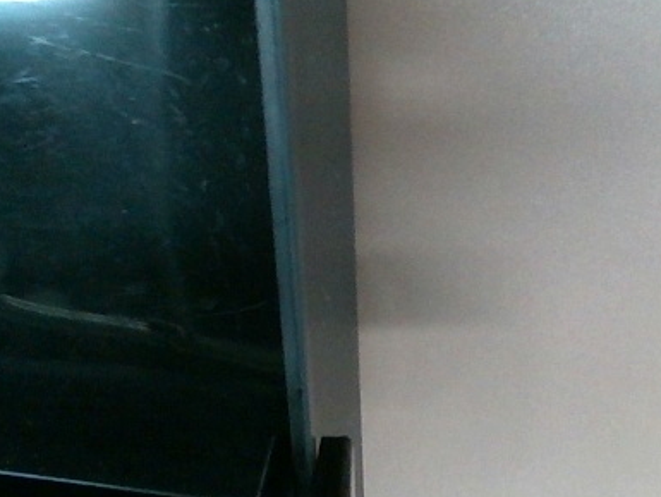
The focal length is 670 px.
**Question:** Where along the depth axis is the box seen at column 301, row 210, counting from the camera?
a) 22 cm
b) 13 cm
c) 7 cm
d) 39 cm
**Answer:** b

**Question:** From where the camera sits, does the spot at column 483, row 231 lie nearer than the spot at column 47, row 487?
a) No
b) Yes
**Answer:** b

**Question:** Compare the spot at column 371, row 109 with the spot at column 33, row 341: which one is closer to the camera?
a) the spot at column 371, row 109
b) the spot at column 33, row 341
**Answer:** a

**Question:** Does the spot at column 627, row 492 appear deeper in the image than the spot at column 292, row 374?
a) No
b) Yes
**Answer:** b

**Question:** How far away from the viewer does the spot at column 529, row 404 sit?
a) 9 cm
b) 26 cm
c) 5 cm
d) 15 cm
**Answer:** b

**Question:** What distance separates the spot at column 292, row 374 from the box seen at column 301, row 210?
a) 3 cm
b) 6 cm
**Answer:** a

